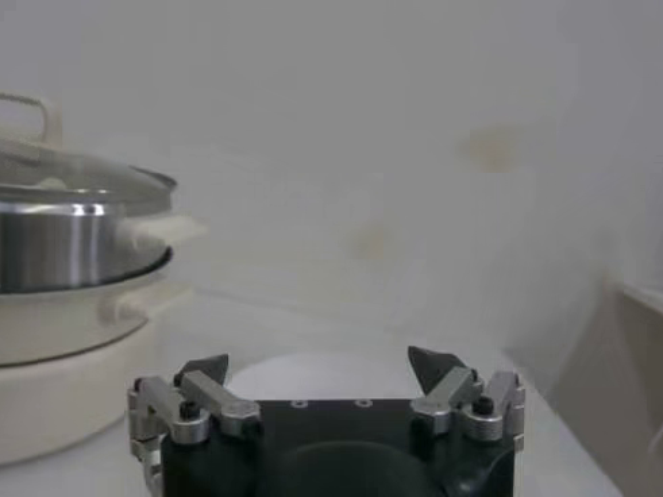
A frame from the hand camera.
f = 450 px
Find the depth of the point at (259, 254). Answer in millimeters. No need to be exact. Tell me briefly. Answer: Depth: 735 mm.
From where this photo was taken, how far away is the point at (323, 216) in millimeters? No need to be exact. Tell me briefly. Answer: Around 721 mm.
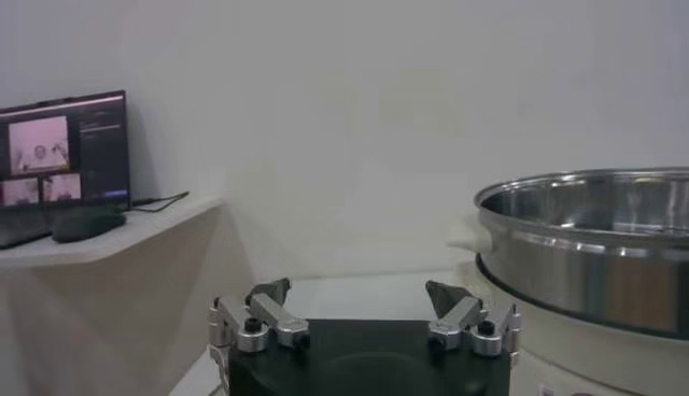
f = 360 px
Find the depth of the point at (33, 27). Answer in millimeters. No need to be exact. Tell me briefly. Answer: Depth: 814 mm.
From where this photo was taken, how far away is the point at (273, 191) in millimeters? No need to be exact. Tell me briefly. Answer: Around 776 mm.
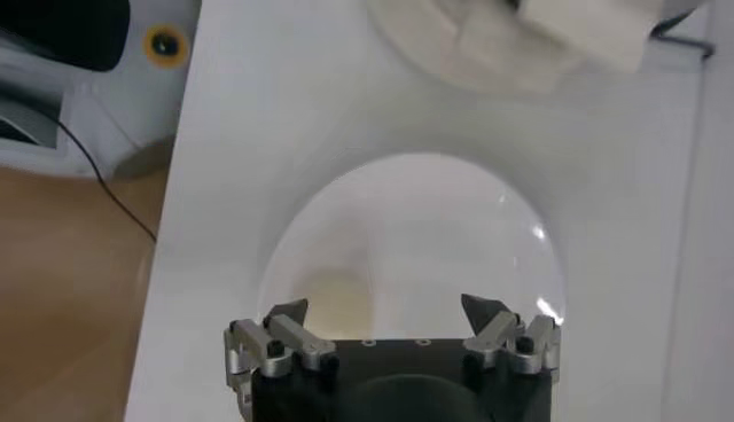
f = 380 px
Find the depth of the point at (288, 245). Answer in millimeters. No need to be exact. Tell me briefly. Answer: Depth: 330 mm.
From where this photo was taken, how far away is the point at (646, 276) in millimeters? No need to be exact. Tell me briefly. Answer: Around 448 mm.
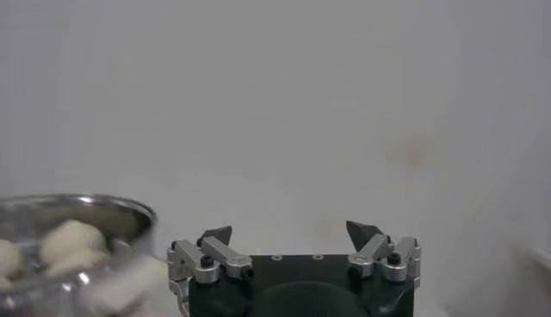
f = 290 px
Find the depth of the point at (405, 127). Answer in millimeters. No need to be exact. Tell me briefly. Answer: Depth: 563 mm.
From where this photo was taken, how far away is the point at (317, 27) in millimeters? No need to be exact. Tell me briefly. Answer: Around 573 mm.
